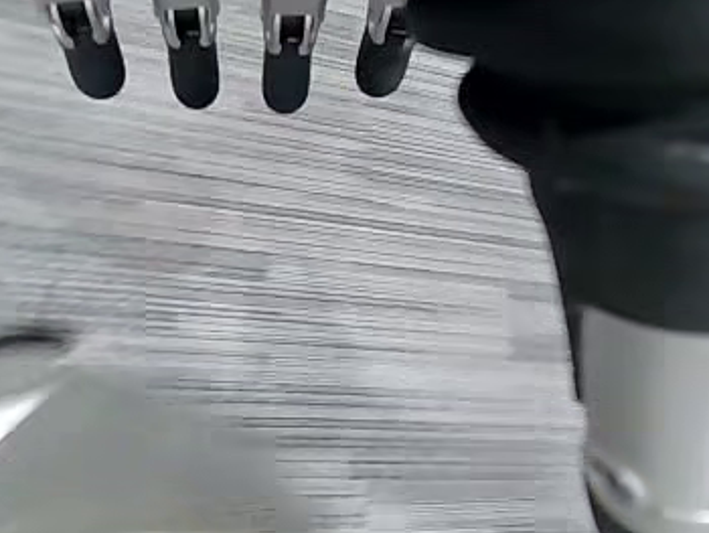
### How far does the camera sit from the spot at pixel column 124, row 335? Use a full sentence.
In this image, the depth of the spot at pixel column 124, row 335 is roughly 592 millimeters.

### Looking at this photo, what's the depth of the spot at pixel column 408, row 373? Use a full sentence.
From where the picture was taken, the spot at pixel column 408, row 373 is about 727 millimeters away.

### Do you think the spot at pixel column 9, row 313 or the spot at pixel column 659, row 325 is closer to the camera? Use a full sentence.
Between the spot at pixel column 9, row 313 and the spot at pixel column 659, row 325, the one more in the foreground is the spot at pixel column 659, row 325.

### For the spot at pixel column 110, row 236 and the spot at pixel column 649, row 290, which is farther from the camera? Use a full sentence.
Given the spot at pixel column 110, row 236 and the spot at pixel column 649, row 290, the farther one from the lens is the spot at pixel column 110, row 236.

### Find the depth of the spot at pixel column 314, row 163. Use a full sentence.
From the look of it, the spot at pixel column 314, row 163 is 710 millimeters from the camera.

